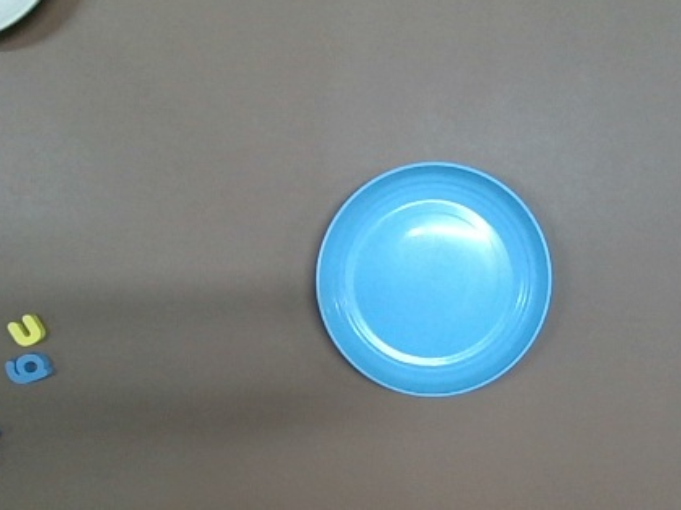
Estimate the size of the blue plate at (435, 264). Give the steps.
Actual size ≈ 19.7 cm
Edge pixels: (316, 279), (550, 279)
Size in pixels = 550 − 316 = 234 px
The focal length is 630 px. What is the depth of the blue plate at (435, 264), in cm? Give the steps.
Depth = focal length × actual size / size in pixels = 630 × 19.7 / 234 = 53.0 cm
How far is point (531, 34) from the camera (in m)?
0.519
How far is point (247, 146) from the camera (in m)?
0.523
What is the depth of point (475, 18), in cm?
51.5
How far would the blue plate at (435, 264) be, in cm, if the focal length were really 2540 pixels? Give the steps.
Depth = focal length × actual size / size in pixels = 2540 × 19.7 / 234 = 213.8 cm
